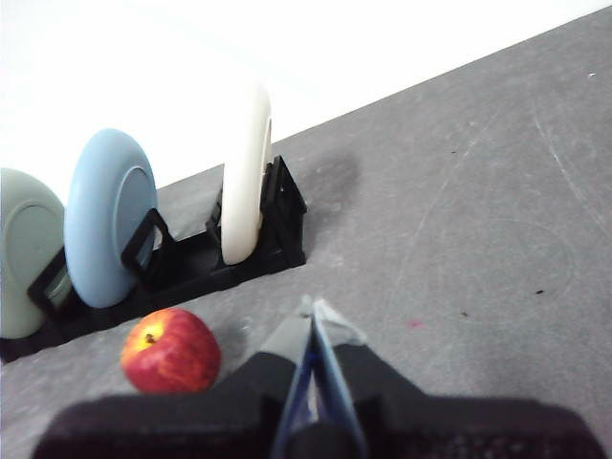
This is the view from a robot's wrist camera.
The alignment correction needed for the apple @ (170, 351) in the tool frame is 4.2 in left and 5.1 in down.
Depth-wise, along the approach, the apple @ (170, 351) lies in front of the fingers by 6.0 in.
